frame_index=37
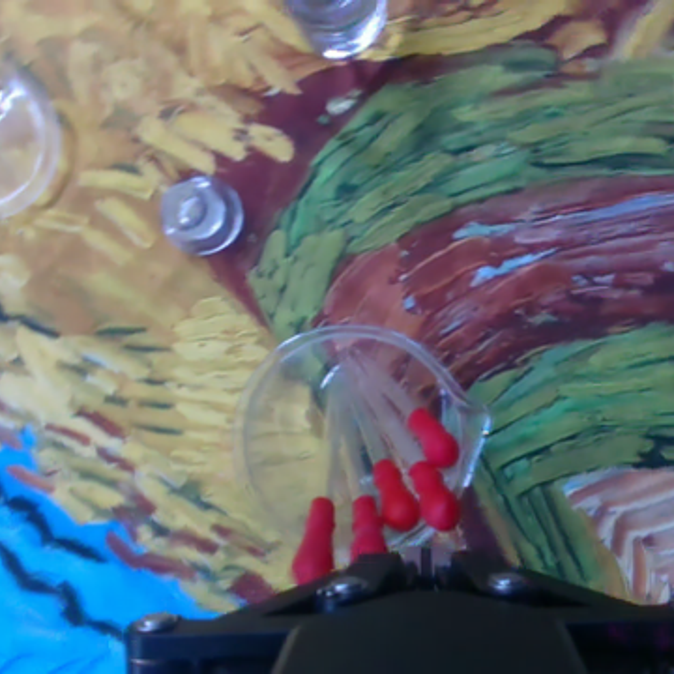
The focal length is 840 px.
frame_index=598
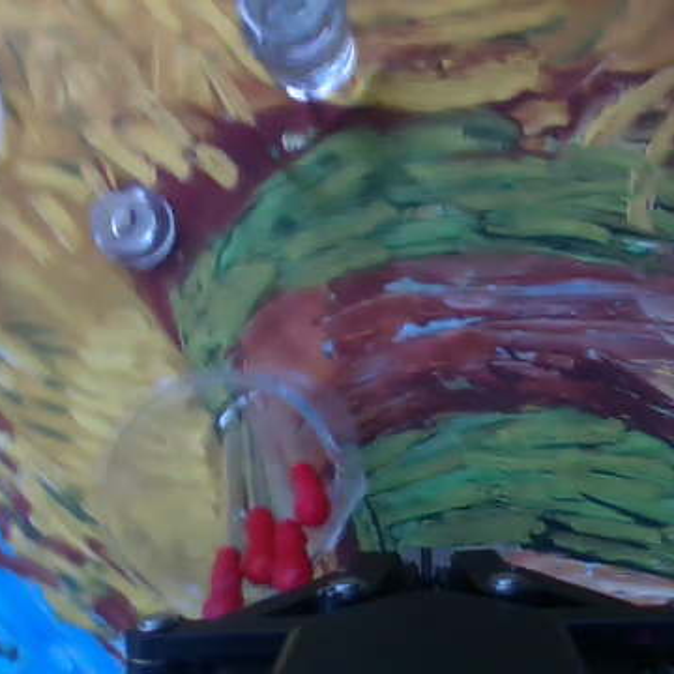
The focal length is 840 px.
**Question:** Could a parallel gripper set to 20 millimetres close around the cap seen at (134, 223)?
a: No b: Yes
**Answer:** a: No

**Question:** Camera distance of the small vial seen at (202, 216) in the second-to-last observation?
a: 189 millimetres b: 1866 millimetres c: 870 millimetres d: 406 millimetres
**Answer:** d: 406 millimetres

